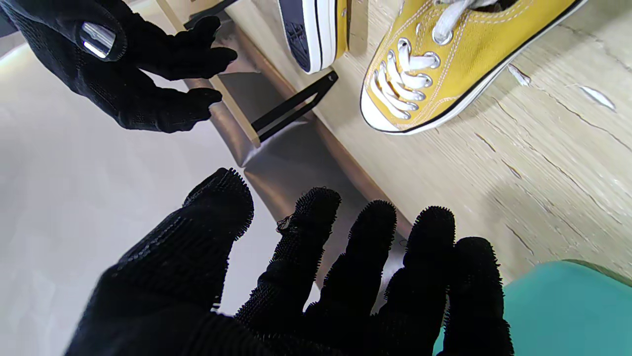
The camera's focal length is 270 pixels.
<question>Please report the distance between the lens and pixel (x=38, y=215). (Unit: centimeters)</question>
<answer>approx. 57.2 centimeters</answer>
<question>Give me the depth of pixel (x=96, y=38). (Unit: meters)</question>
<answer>approx. 0.150 meters</answer>
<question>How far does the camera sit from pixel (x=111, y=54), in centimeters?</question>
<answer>approx. 15.8 centimeters</answer>
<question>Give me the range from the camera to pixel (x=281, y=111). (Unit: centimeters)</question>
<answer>approx. 40.8 centimeters</answer>
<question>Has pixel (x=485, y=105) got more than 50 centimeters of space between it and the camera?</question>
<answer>no</answer>
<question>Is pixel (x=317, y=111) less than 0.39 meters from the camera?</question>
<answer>no</answer>
